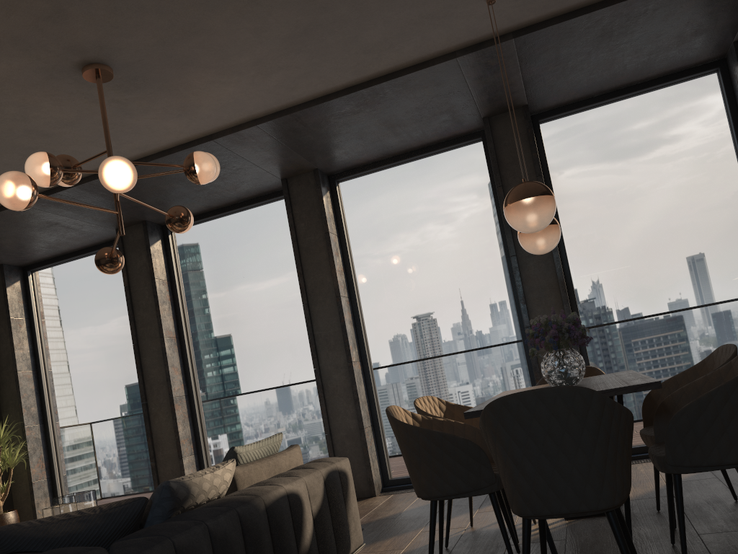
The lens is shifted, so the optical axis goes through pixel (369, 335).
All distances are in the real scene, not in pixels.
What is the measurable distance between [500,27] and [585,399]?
9.68 feet

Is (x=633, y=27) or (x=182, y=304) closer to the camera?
(x=633, y=27)

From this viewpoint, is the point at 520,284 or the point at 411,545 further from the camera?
the point at 520,284

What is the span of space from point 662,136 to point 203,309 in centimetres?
451

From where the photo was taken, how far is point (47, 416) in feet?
23.3

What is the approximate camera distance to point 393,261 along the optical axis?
590 cm

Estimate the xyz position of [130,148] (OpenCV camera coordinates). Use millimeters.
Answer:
(-1818, -1422, 4859)

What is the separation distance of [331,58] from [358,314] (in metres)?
2.45

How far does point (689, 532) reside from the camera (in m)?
3.01

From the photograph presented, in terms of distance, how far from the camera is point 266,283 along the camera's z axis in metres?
6.31

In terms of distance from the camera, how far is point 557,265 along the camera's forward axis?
5147 mm

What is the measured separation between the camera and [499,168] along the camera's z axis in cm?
535

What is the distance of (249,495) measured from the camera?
2670 mm

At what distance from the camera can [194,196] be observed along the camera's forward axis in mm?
5999

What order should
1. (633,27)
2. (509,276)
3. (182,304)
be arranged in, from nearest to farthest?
1. (633,27)
2. (509,276)
3. (182,304)

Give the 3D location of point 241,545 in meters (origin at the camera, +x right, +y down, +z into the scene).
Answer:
(-0.48, 0.80, 2.41)

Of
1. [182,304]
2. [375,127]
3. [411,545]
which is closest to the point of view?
[411,545]

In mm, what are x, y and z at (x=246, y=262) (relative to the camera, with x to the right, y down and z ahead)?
(-1226, -726, 6386)

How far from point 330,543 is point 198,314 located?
3.95 meters

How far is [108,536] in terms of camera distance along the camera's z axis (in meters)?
2.32

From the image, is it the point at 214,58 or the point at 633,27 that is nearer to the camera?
the point at 214,58

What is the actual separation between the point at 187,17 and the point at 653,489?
3.88 m

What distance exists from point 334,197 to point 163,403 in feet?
8.68
